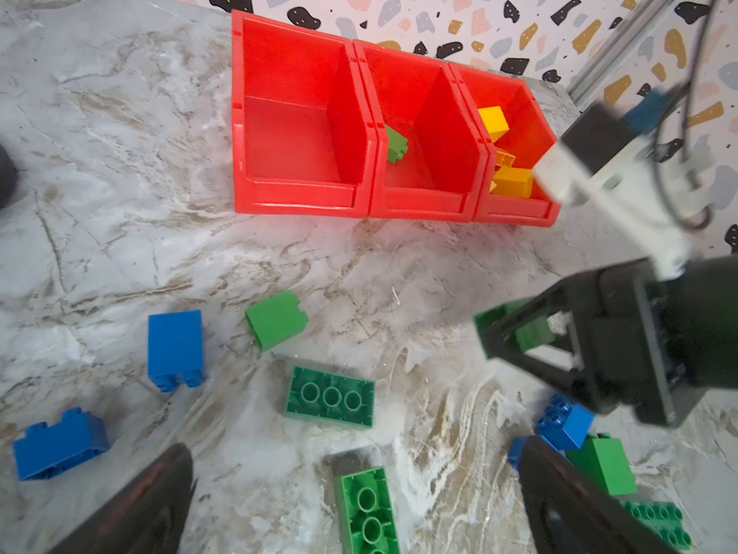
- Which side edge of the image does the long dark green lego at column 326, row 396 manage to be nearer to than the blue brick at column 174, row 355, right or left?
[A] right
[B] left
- [A]
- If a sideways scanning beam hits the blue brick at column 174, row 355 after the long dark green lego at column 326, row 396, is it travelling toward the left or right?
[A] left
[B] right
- [A]
